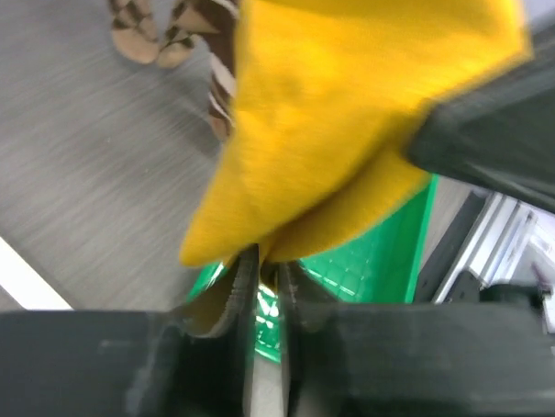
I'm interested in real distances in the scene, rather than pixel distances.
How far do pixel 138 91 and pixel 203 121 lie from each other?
9.8 centimetres

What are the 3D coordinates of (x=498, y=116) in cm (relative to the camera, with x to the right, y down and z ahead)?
(4.1, -1.7, 6.7)

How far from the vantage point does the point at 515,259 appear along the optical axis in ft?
2.02

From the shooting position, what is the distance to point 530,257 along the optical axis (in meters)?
0.63

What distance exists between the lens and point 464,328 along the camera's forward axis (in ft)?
0.11

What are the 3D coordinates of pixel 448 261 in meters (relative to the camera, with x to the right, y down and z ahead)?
(0.276, 0.085, 0.581)

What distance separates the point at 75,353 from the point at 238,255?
92 mm

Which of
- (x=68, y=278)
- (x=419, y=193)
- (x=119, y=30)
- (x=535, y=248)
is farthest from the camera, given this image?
(x=535, y=248)

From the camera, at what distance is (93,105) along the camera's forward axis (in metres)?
0.48

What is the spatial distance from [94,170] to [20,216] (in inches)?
3.73

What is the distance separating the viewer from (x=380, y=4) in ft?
0.27

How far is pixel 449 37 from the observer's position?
7.7cm

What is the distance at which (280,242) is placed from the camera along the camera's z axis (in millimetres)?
119

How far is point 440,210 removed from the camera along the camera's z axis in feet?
2.00

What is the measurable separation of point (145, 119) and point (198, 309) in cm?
46.6

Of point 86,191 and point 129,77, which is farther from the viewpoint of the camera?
point 129,77

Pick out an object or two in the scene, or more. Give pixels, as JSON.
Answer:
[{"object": "striped sock", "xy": [221, 69]}]

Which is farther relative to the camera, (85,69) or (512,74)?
(85,69)
